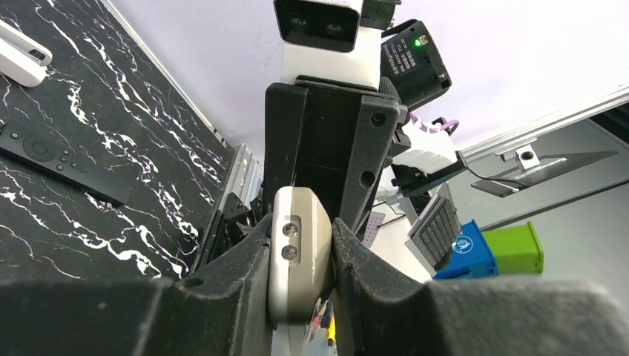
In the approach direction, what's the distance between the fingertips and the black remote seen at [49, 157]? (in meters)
0.169
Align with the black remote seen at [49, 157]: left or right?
left
